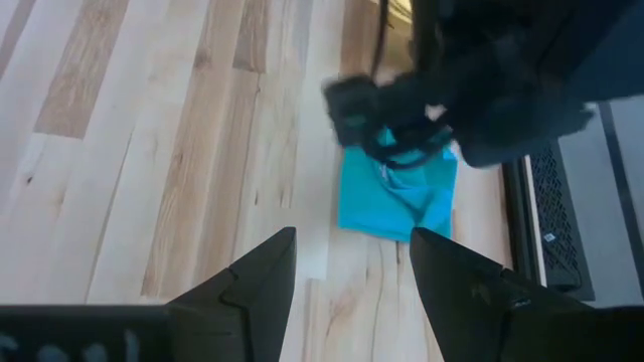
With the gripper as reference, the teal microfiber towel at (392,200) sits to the right.
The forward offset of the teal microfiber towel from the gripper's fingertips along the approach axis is 9.4 inches.
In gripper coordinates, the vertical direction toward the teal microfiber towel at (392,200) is down.
